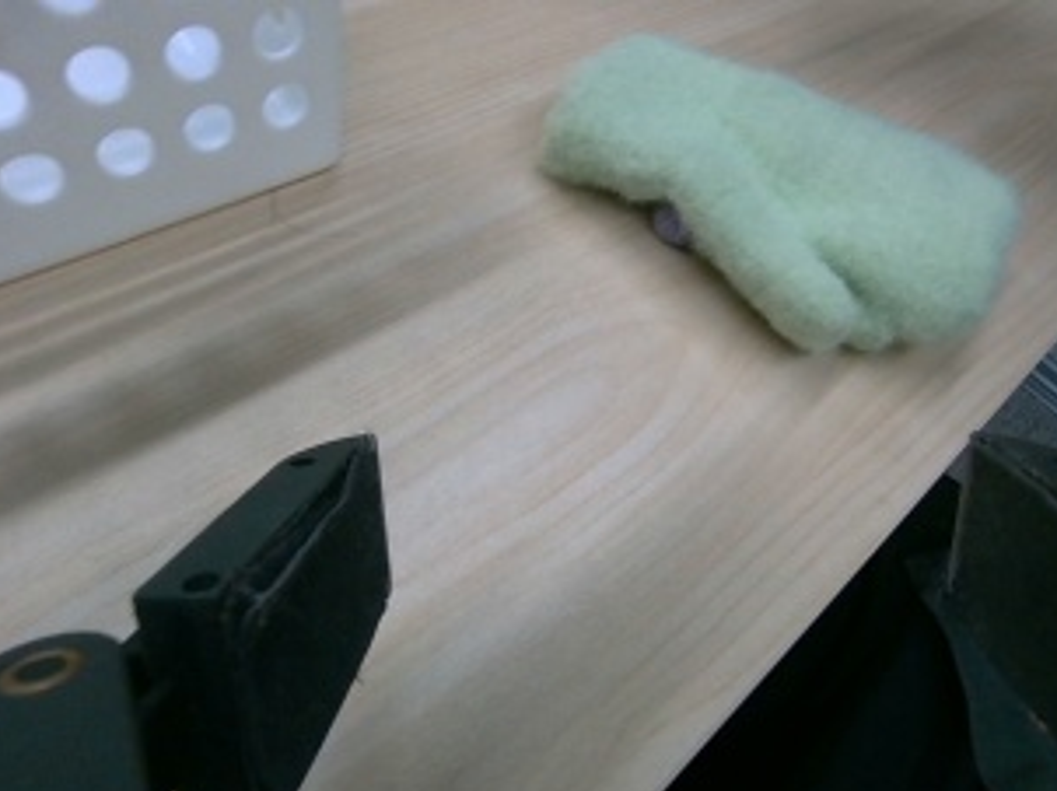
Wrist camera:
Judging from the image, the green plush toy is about 0.109 metres long.
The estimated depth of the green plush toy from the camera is 0.172 metres.
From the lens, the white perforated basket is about 0.122 metres away.
